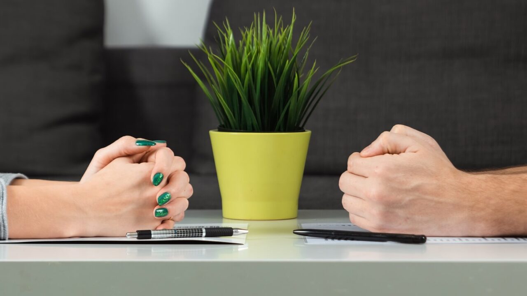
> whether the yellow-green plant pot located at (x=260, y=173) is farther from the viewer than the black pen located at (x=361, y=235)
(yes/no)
yes
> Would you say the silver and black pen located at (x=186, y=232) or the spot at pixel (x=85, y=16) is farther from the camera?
the spot at pixel (x=85, y=16)
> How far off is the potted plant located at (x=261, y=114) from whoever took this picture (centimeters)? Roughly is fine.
approx. 106 centimeters
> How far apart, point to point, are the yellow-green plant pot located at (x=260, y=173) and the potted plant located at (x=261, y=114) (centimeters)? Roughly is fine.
approx. 7 centimeters
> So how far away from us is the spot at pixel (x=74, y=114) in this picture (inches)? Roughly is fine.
approx. 58 inches
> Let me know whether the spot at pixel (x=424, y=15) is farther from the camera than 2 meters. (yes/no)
no
